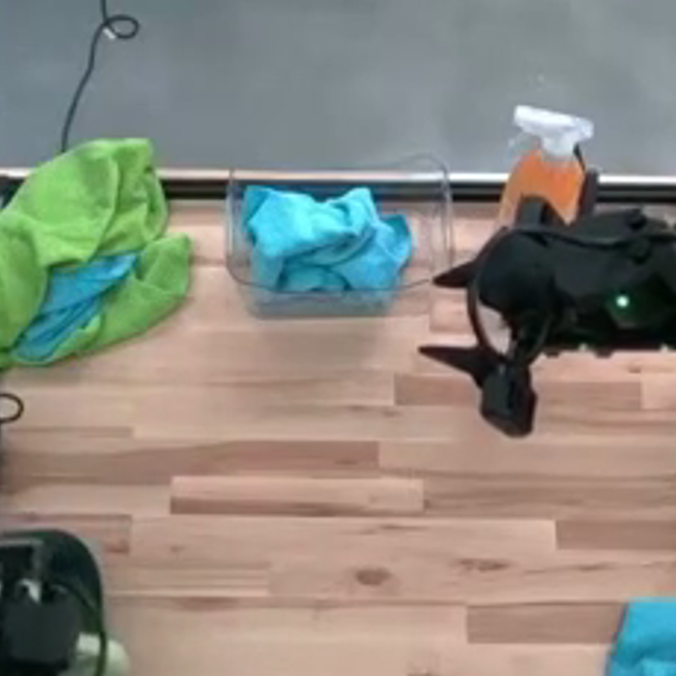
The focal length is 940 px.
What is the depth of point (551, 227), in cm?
71.7
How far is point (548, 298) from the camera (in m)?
0.651
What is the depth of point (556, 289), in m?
0.658
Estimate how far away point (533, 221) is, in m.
0.708
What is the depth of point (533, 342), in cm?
69.3
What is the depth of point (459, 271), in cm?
75.1
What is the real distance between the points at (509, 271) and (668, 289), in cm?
10.3
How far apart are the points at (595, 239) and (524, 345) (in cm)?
13.0
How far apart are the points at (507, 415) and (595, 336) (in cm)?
8.4
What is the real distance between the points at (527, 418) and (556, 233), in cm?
15.0
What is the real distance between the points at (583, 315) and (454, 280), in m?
0.136
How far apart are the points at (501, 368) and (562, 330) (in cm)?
5.2
